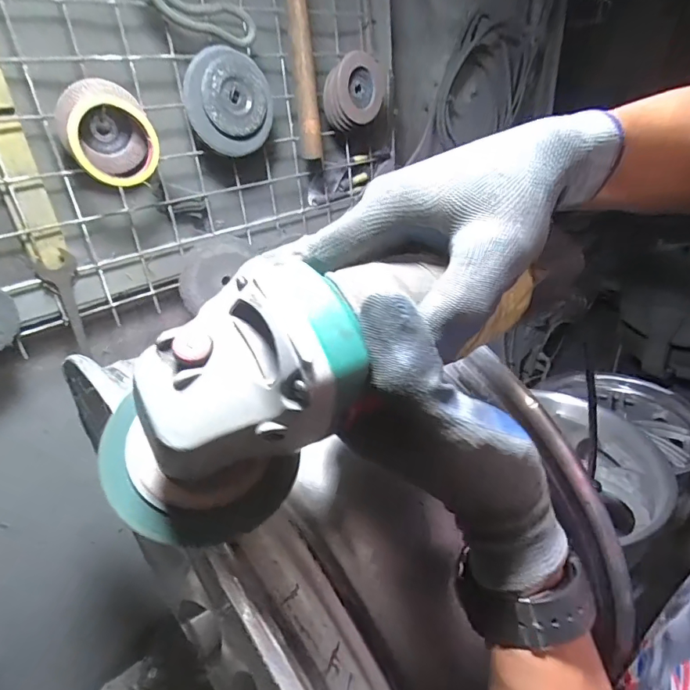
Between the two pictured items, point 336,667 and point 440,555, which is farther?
point 440,555

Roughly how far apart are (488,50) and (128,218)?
86.9cm

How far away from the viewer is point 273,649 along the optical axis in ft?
0.66

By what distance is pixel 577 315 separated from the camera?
1.72 metres

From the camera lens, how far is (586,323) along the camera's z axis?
5.666 feet

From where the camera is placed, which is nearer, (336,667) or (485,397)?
(336,667)

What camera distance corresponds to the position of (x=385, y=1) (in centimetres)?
70.9

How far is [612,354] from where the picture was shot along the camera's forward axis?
1.76 metres

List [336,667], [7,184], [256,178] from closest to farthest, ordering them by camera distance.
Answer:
[336,667]
[7,184]
[256,178]

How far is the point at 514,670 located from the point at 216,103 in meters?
0.62

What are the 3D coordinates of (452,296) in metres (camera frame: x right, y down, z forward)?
(0.045, -0.020, 0.190)

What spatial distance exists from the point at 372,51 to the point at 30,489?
85.1 centimetres

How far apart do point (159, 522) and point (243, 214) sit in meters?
0.55

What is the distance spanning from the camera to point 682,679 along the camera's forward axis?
10.70 inches

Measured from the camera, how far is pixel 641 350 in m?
1.71

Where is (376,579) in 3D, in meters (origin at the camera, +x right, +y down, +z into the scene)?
(0.019, 0.142, 0.274)

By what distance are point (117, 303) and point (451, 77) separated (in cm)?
81.4

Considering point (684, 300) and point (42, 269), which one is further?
point (684, 300)

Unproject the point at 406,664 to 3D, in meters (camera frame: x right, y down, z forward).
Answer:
(0.035, 0.185, 0.260)

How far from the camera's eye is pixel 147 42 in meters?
0.54

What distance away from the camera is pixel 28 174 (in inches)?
19.38

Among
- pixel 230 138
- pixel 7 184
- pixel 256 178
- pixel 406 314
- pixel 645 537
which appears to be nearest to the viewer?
pixel 406 314

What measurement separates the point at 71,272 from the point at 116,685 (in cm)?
52.5
